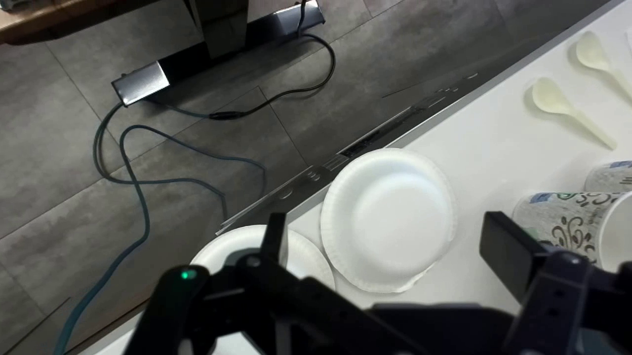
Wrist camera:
Tell me if the front-edge bowl located at (390,216) would slide into a 0.24m opening without touching the sides. Return a boolean.
True

